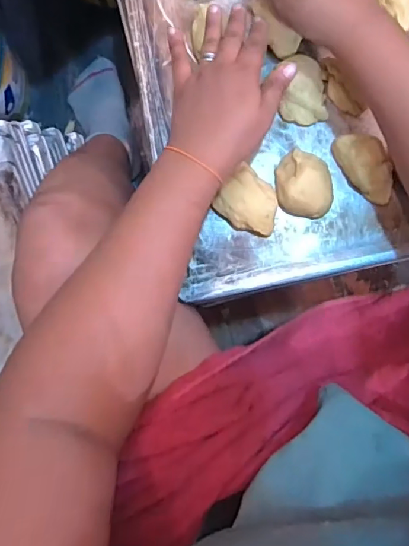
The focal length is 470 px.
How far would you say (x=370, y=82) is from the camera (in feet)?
1.12

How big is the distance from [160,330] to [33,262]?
122 millimetres

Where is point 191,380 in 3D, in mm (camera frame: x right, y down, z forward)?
(-9, 81, 415)

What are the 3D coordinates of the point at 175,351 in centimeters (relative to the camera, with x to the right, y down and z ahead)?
(-2.2, 5.9, 41.8)

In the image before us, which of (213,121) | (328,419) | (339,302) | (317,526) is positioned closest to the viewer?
(317,526)

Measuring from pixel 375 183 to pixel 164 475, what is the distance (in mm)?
292

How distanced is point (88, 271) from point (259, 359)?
20.6 centimetres

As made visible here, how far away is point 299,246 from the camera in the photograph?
0.44 metres

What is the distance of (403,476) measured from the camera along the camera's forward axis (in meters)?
0.38

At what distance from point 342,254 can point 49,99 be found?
2.156 feet

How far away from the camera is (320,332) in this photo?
0.57 m

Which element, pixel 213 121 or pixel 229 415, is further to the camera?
pixel 229 415

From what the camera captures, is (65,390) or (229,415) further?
(229,415)

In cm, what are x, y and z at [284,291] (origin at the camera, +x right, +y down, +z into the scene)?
(14.1, 2.3, 83.1)

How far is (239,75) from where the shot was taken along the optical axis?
0.36 metres

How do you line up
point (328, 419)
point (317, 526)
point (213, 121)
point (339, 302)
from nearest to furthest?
point (317, 526) < point (213, 121) < point (328, 419) < point (339, 302)

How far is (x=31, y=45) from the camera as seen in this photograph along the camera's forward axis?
2.678 feet

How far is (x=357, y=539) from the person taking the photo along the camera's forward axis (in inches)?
11.20

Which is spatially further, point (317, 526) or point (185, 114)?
point (185, 114)

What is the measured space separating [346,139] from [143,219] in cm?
20.6

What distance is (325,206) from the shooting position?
0.42 m

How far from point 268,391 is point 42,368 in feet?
0.72

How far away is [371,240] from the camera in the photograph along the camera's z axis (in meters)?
0.43
